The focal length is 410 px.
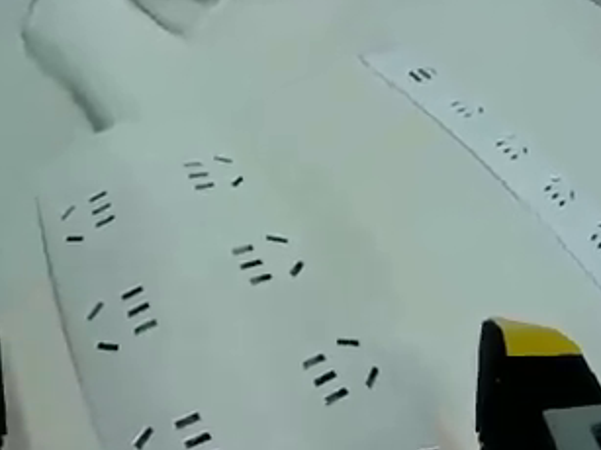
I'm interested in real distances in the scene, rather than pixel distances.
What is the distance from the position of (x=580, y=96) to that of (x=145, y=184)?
0.349 m

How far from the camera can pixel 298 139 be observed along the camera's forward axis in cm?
22.1

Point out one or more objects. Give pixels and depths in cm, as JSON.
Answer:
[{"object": "narrow single-row strip", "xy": [537, 202], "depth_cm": 20.9}, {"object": "wide white power strip", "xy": [224, 349], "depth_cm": 11.6}]

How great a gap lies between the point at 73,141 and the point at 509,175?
25.1 cm

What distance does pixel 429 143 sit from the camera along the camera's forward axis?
9.03 inches

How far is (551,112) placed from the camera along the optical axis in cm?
26.7

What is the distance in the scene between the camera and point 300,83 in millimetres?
253

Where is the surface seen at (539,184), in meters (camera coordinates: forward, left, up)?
(0.218, -0.144, 0.017)

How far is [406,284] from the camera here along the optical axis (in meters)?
0.174

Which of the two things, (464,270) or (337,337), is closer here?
(337,337)

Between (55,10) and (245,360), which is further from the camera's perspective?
(55,10)

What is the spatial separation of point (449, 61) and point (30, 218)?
11.91 inches

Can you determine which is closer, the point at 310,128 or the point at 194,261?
the point at 194,261

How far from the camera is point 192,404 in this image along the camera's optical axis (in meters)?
0.106

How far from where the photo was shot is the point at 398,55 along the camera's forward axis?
0.286m

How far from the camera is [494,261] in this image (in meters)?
0.184

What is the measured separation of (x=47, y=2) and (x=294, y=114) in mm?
292

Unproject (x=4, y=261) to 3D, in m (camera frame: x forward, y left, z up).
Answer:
(0.154, 0.132, -0.022)
